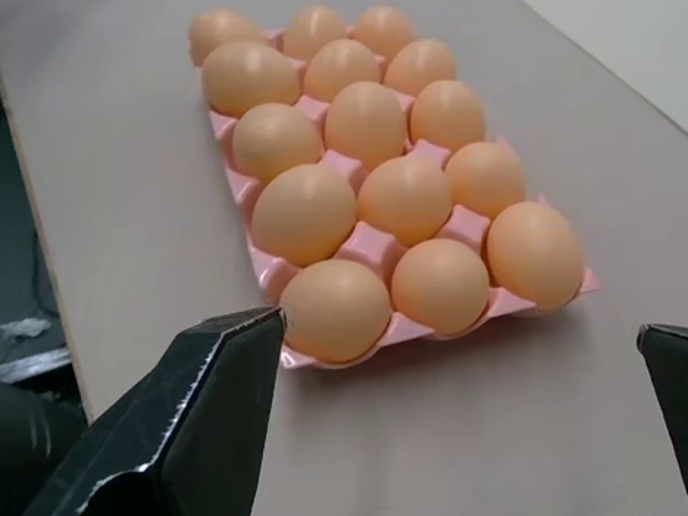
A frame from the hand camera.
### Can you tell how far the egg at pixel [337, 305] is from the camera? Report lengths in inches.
8.1

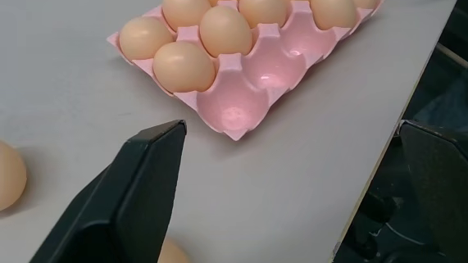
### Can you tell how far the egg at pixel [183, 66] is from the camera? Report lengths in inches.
8.6

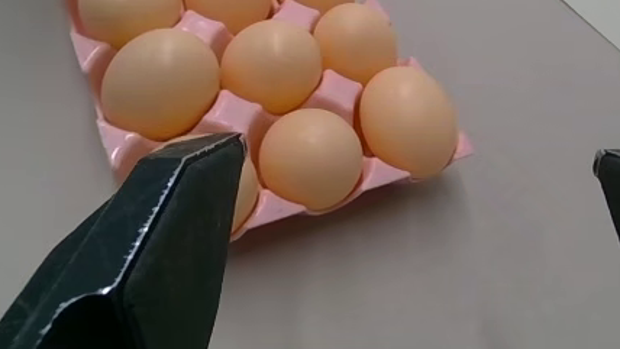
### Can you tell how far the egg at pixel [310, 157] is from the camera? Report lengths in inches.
8.0

